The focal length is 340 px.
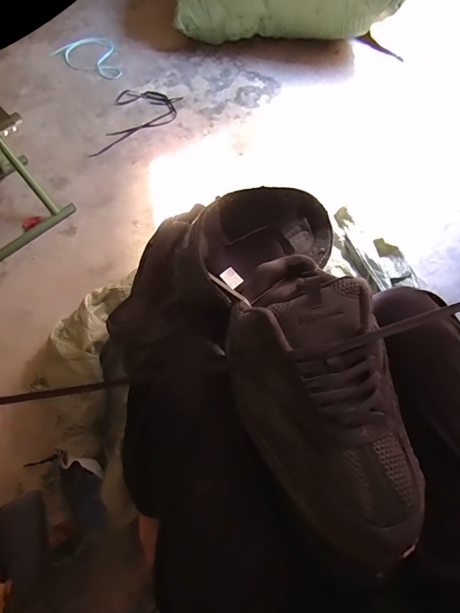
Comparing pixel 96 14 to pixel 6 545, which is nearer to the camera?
pixel 6 545

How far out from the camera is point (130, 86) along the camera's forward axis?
1.187 m

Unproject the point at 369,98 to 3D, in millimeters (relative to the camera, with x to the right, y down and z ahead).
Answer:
(513, -767, 1264)

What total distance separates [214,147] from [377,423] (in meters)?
1.030

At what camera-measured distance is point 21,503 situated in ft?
0.940

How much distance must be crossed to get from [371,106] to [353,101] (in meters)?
0.069

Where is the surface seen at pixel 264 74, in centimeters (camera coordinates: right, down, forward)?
(12.3, -83.2, 122.7)

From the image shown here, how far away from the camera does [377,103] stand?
1244 millimetres

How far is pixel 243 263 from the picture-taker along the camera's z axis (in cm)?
47.8

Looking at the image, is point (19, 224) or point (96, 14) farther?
point (96, 14)

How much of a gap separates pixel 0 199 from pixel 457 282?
4.179ft

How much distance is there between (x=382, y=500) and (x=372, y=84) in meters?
1.476

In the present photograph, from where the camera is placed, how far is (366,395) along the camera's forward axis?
0.265m

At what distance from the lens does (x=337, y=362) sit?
26.5 centimetres

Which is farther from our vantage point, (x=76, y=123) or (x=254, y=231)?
(x=76, y=123)

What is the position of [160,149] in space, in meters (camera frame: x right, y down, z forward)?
(-0.216, -0.491, 1.072)

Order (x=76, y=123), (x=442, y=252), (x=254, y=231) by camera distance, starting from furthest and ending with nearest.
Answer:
(x=76, y=123), (x=442, y=252), (x=254, y=231)

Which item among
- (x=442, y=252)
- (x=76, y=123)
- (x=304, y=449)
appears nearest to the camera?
(x=304, y=449)

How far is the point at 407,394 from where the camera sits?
30.8 centimetres

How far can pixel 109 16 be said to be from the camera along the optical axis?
1.341 metres

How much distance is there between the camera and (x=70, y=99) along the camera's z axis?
3.803 ft

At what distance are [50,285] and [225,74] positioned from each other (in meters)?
0.957

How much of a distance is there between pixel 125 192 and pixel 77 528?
2.729ft
